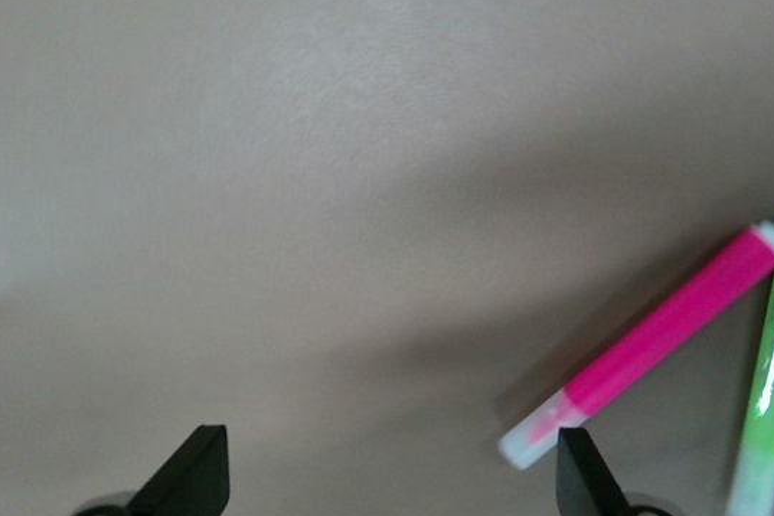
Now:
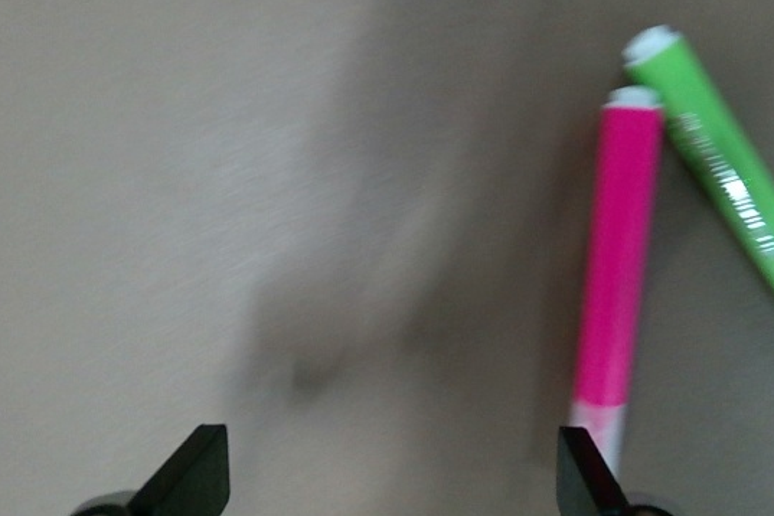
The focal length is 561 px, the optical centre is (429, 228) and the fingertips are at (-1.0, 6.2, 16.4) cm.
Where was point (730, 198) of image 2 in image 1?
[771, 350]
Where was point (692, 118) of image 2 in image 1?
out of view
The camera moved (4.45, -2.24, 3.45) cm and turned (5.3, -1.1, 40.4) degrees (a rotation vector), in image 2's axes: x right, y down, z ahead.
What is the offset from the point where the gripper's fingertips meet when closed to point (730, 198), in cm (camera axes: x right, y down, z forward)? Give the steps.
In image 1: (771, 350)
Lens distortion: small
Corrected for the turn = (771, 350) rotated by (-5.3, 1.1, -40.4) degrees = (802, 141)
Parallax in x = 802 - 730 = 72 px
Pixels from centre = 802 - 429 = 373 px
Depth = (focal length * move right - pixels from centre * move ahead) / parallax = (561 * 4.45 - 373 * 3.45) / 72 = (2496.45 - 1286.85) / 72 = 1209.6 / 72 = 16.8 cm
Right of the camera = (x - centre x) * depth / focal length = (730 - 429) * 16.8 / 561 = 9.0 cm
Down from the camera = (y - centre y) * depth / focal length = (198 - 228) * 16.8 / 561 = -0.9 cm
Offset = (right, down, depth) - fingertips = (9.0, -0.9, 16.8) - (-1.0, 6.2, 16.4) = (10.0, -7.1, 0.4) cm
Would closing now pinch that exact spot? no
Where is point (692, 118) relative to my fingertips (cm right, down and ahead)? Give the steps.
In image 1: out of view, so can't triangulate
Estimated depth: about 16.1 cm
Right of the camera = (x - centre x) * depth / focal length = (692 - 429) * 16.1 / 561 = 7.5 cm
Down from the camera = (y - centre y) * depth / focal length = (118 - 228) * 16.1 / 561 = -3.2 cm
Offset = (right, down, depth) - fingertips = (7.5, -3.2, 16.1) - (-1.0, 6.2, 16.4) = (8.5, -9.4, -0.3) cm
Would closing now pinch that exact spot? no
